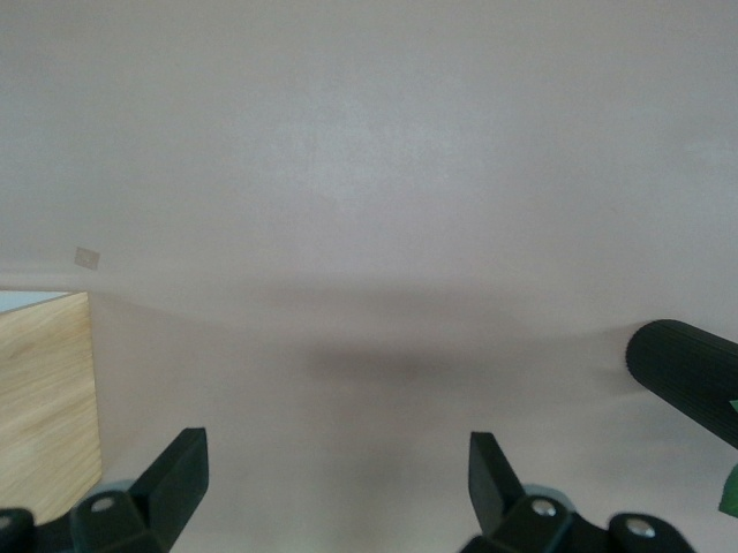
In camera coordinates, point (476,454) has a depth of 5.8in.
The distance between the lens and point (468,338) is 21.6in.
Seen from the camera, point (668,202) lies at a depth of 20.6in.
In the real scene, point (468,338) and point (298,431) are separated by 9.7in, point to point.
